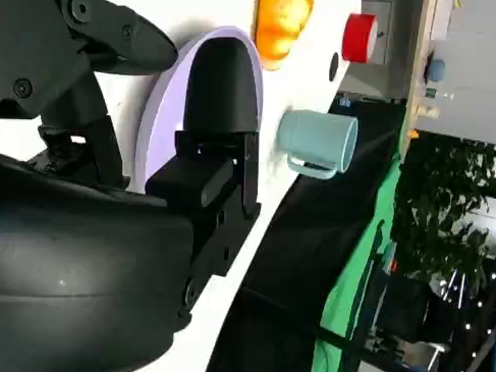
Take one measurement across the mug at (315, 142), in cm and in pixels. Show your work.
Physical span ≈ 9.1 cm
Opposite edges: (310, 176), (320, 113)
Span in the image = sqrt((320 - 310)^2 + (176 - 113)^2) = 64 px
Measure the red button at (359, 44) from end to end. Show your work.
Physical span ≈ 9.5 cm
Opposite edges: (359, 13), (359, 62)
Span in the image = 62 - 13 = 49 px
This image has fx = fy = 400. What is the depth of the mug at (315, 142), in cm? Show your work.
Depth = focal length * physical span / span in the image = 400 * 9.1 / 64 = 56.9 cm
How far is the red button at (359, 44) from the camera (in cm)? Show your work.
Depth = focal length * physical span / span in the image = 400 * 9.5 / 49 = 77.6 cm
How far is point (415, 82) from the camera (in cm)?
185.9
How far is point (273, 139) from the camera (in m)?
0.565
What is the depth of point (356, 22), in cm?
76.5
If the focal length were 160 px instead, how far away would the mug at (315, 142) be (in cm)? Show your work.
Depth = focal length * physical span / span in the image = 160 * 9.1 / 64 = 22.8 cm
